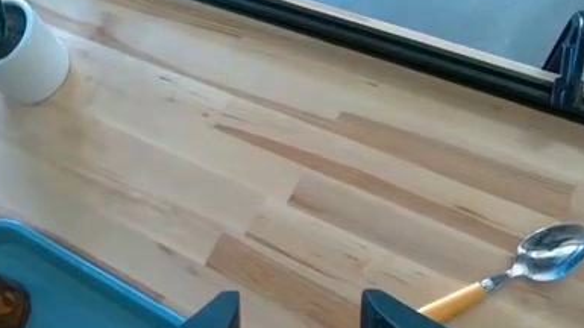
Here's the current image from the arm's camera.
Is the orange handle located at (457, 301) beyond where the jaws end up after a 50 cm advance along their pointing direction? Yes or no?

No

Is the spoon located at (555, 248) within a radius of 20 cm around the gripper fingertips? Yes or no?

No

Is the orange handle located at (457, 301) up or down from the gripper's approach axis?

down

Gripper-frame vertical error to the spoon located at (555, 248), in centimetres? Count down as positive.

10.8

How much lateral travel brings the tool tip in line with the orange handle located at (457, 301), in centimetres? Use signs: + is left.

-16.1

